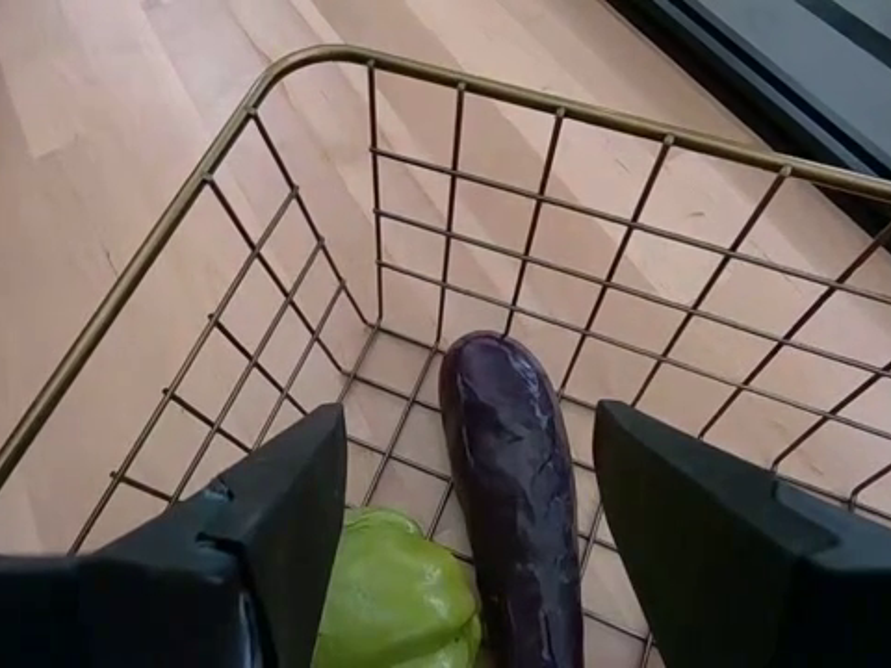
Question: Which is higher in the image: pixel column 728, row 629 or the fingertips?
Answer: the fingertips

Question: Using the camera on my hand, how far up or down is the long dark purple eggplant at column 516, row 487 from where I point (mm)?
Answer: down: 55 mm

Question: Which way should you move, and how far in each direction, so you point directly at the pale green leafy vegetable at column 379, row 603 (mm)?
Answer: left: 18 mm; down: 78 mm

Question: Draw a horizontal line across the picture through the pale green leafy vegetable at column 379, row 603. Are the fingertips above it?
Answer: yes

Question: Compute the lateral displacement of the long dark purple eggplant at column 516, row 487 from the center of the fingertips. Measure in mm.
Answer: right: 24 mm

